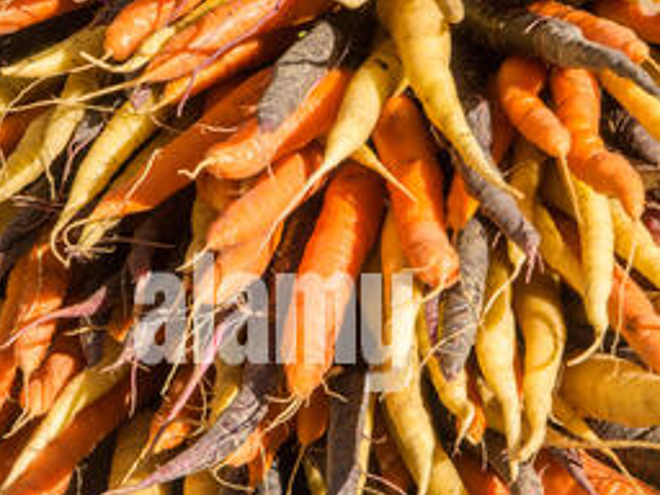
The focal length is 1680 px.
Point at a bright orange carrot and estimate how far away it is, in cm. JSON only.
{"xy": [328, 274], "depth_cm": 85.0}
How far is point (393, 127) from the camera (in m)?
0.88
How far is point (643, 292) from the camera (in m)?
0.87
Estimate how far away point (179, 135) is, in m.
0.89
